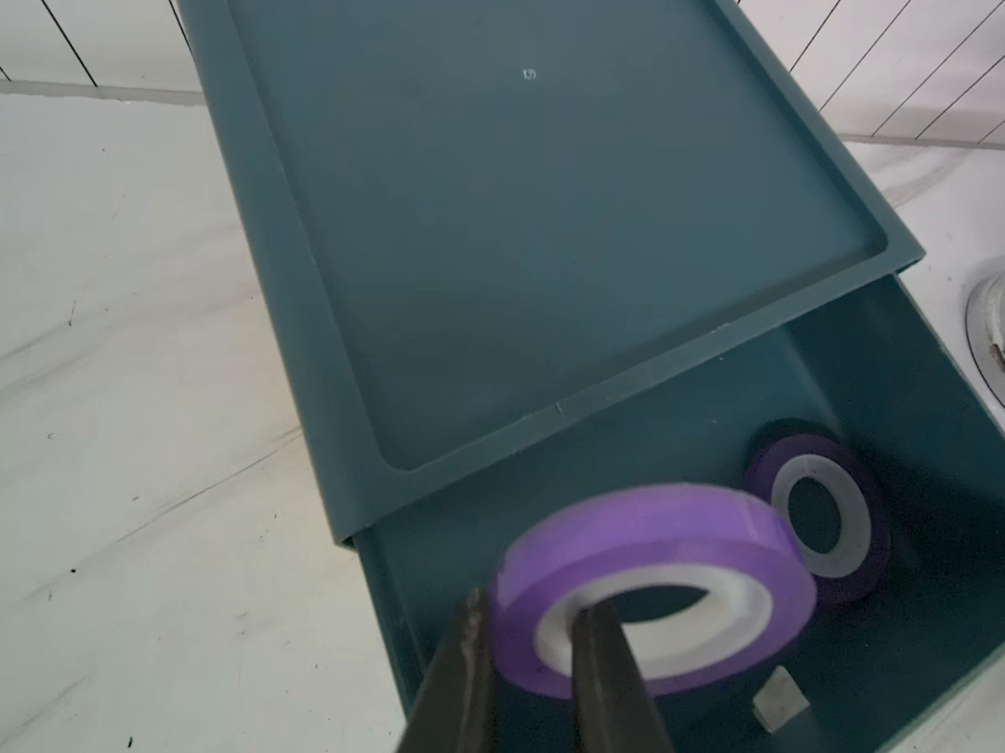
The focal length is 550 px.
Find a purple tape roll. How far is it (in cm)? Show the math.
Location: (644, 532)
Opposite edges: (491, 596), (816, 584)
Size in pixels = √((816 - 491)² + (596 - 584)²) = 325 px
Physical size ≈ 5.0 cm
Depth = focal length · physical size / size in pixels = 550 · 5.0 / 325 = 8.5 cm
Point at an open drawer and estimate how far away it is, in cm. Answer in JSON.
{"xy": [970, 435], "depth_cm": 17.6}
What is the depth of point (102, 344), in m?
0.332
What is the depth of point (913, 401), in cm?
18.9
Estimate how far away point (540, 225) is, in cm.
15.5
